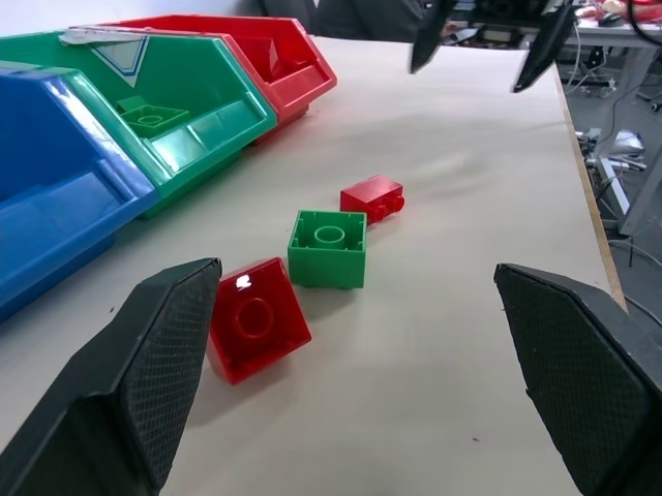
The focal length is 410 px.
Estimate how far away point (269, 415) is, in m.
0.135
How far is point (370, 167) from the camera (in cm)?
29.3
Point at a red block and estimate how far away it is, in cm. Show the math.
Pixel: (259, 322)
Edges: (231, 274), (267, 365)
Size in the image = √((267 - 231)² + (365 - 274)²) = 98 px
Real size ≈ 3.3 cm
Depth = focal length · real size / size in the image = 410 · 3.3 / 98 = 13.8 cm
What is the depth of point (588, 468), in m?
0.068
